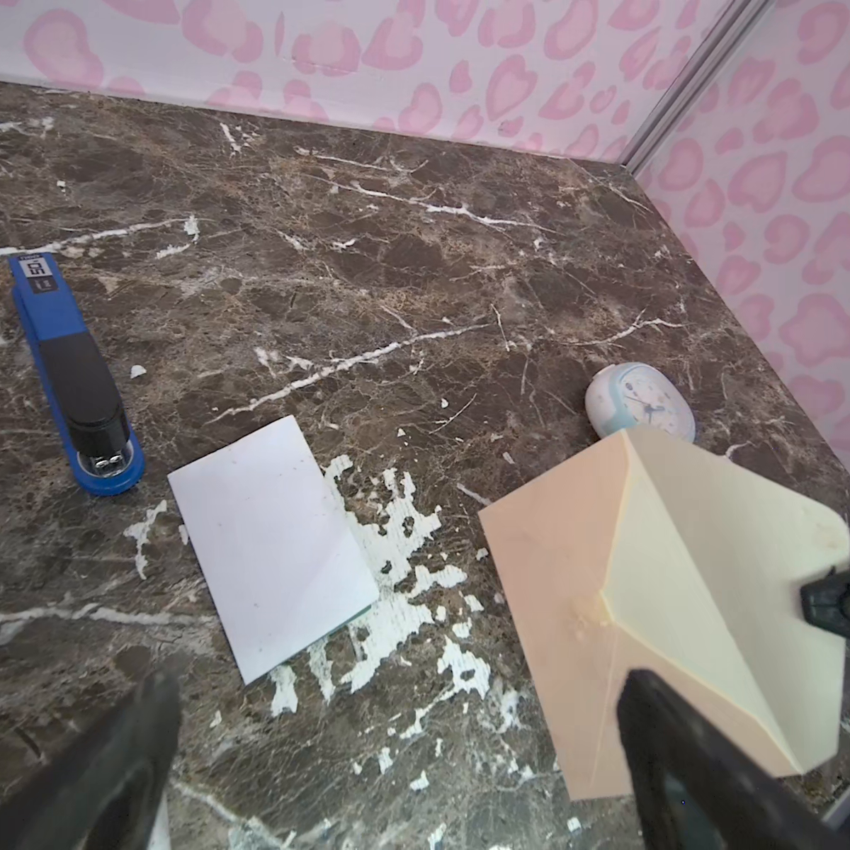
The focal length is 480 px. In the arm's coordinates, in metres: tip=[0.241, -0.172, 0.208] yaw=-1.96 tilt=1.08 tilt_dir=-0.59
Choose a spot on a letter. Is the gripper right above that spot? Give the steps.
Letter: pixel (273, 544)
Spot straight below the gripper: (260, 735)
Error right in the image ≈ -0.007 m, ignoring height (the point only appears right of the landing spot because of the viewpoint)
Error up in the image ≈ 0.091 m
Image right, in the arm's axes = (cos(yaw), sin(yaw)) = (cos(-1.96), sin(-1.96)) = (-0.379, -0.925)
Image up, in the arm's axes = (-sin(yaw), cos(yaw)) = (0.925, -0.379)
Move = error right × image right + error up × image up = -0.007 × (-0.379, -0.925) + 0.091 × (0.925, -0.379) = (0.087, -0.028) m
Goal = tip + move = (0.241, -0.172) + (0.087, -0.028) = (0.328, -0.200) m
Length of the move = √(0.087² + (-0.028)²) = 0.091 m
Lined up (within 0.02 m)? 0.091 ≥ 0.02, so no
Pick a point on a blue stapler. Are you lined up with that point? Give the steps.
Blue stapler: pixel (74, 383)
Spot straight below the gripper: (260, 735)
Error right in the image ≈ -0.121 m
Error up in the image ≈ 0.143 m
Image right, in the arm's axes = (cos(yaw), sin(yaw)) = (cos(-1.96), sin(-1.96)) = (-0.379, -0.925)
Image up, in the arm's axes = (-sin(yaw), cos(yaw)) = (0.925, -0.379)
Move = error right × image right + error up × image up = -0.121 × (-0.379, -0.925) + 0.143 × (0.925, -0.379) = (0.178, 0.058) m
Goal = tip + move = (0.241, -0.172) + (0.178, 0.058) = (0.419, -0.114) m
Length of the move = √(0.178² + 0.058²) = 0.187 m
Lined up (within 0.02 m)? 0.187 ≥ 0.02, so no
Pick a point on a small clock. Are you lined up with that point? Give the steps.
Small clock: pixel (641, 401)
Spot straight below the gripper: (260, 735)
Error right in the image ≈ 0.306 m
Error up in the image ≈ 0.248 m
Image right, in the arm's axes = (cos(yaw), sin(yaw)) = (cos(-1.96), sin(-1.96)) = (-0.379, -0.925)
Image up, in the arm's axes = (-sin(yaw), cos(yaw)) = (0.925, -0.379)
Move = error right × image right + error up × image up = 0.306 × (-0.379, -0.925) + 0.248 × (0.925, -0.379) = (0.113, -0.377) m
Goal = tip + move = (0.241, -0.172) + (0.113, -0.377) = (0.354, -0.549) m
Length of the move = √(0.113² + (-0.377)²) = 0.394 m
Lined up (within 0.02 m)? 0.394 ≥ 0.02, so no
